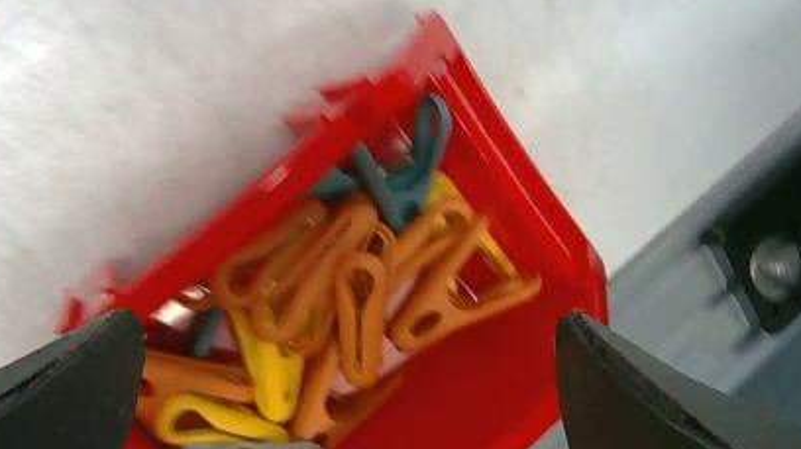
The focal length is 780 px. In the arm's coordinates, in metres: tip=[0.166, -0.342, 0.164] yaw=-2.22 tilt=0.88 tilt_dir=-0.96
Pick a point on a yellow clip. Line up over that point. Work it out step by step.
Yellow clip: pixel (275, 369)
Spot straight below the gripper: (257, 274)
Error right in the image ≈ 0.010 m
Error up in the image ≈ -0.036 m
Image right, in the arm's axes = (cos(yaw), sin(yaw)) = (cos(-2.22), sin(-2.22)) = (-0.605, -0.797)
Image up, in the arm's axes = (-sin(yaw), cos(yaw)) = (0.797, -0.605)
Move = error right × image right + error up × image up = 0.010 × (-0.605, -0.797) + (-0.036) × (0.797, -0.605) = (-0.035, 0.014) m
Goal = tip + move = (0.166, -0.342) + (-0.035, 0.014) = (0.131, -0.328) m
Length of the move = √((-0.035)² + 0.014²) = 0.038 m
Lined up already (within 0.02 m)? 0.038 ≥ 0.02, so no
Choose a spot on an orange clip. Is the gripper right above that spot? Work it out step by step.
Orange clip: pixel (436, 308)
Spot straight below the gripper: (257, 274)
Error right in the image ≈ 0.066 m
Error up in the image ≈ -0.016 m
Image right, in the arm's axes = (cos(yaw), sin(yaw)) = (cos(-2.22), sin(-2.22)) = (-0.605, -0.797)
Image up, in the arm's axes = (-sin(yaw), cos(yaw)) = (0.797, -0.605)
Move = error right × image right + error up × image up = 0.066 × (-0.605, -0.797) + (-0.016) × (0.797, -0.605) = (-0.053, -0.043) m
Goal = tip + move = (0.166, -0.342) + (-0.053, -0.043) = (0.113, -0.385) m
Length of the move = √((-0.053)² + (-0.043)²) = 0.068 m
Lined up (within 0.02 m)? 0.068 ≥ 0.02, so no
